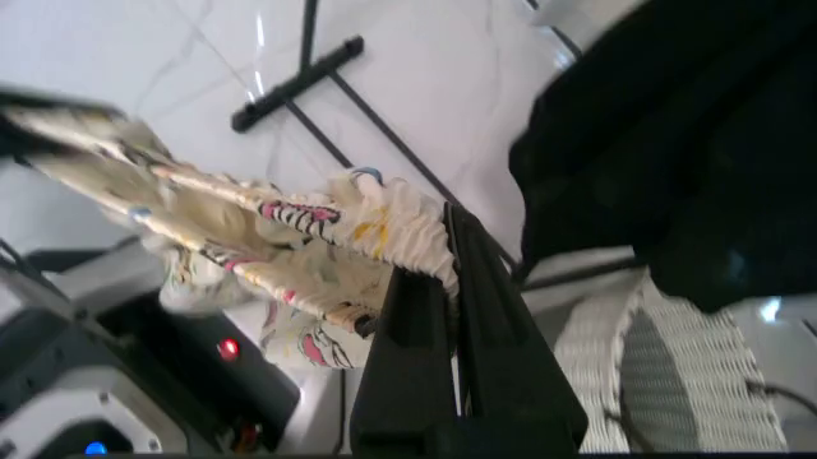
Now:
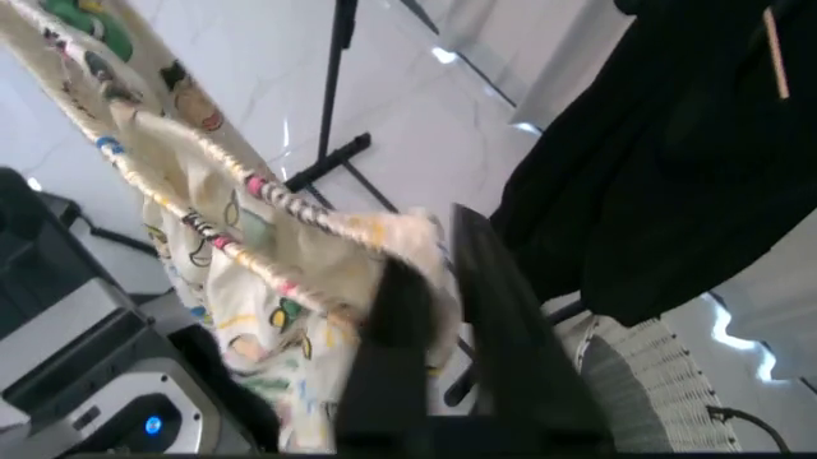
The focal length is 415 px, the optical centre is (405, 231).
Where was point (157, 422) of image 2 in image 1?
[100, 447]
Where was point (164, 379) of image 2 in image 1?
[103, 398]
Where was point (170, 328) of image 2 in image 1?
[124, 293]
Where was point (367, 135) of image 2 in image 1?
[359, 40]
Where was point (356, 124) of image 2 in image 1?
[346, 22]
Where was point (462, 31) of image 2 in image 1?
out of view
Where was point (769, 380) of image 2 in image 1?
[770, 320]
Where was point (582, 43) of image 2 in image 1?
out of view
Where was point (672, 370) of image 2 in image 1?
[708, 336]
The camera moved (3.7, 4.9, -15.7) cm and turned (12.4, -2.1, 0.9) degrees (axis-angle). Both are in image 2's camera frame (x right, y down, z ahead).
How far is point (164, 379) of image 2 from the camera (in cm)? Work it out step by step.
Match in image 1: (103, 398)
Lens distortion: small
Corrected for the turn = (103, 398) rotated by (-12.4, 2.1, -0.9) degrees = (94, 513)
Shift in y = 513 − 379 = 134 px
Pixels from centre = 513 − 231 = 282 px
Depth = (focal length × move down − pixels from centre × move ahead) ÷ shift = (415 × 4.9 − 282 × (-15.7)) ÷ 134 = (2033.5 − (-4427.4)) ÷ 134 = 6460.9 ÷ 134 = 48.2 cm
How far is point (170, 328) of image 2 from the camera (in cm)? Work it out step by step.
Match in image 1: (124, 293)
Lens distortion: small
Corrected for the turn = (124, 293) rotated by (-12.4, 2.1, -0.9) degrees = (132, 391)
Shift in y = 391 − 328 = 63 px
Pixels from centre = 391 − 231 = 160 px
Depth = (focal length × move down − pixels from centre × move ahead) ÷ shift = (415 × 4.9 − 160 × (-15.7)) ÷ 63 = (2033.5 − (-2512)) ÷ 63 = 4545.5 ÷ 63 = 72.2 cm
